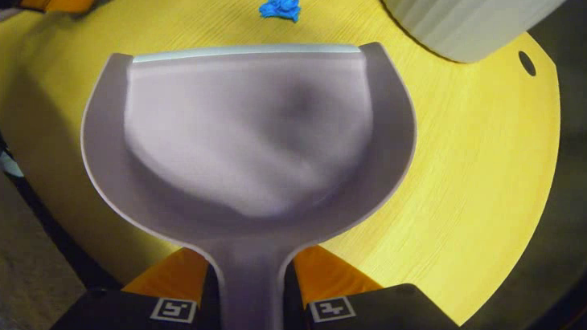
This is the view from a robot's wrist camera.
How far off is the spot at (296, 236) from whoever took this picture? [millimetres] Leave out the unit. 134
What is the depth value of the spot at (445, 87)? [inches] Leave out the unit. 10.1
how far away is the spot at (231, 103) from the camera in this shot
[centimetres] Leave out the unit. 16.4
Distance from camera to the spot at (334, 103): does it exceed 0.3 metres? No
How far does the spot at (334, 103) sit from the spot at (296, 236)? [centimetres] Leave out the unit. 10.2
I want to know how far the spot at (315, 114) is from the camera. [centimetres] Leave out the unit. 17.0
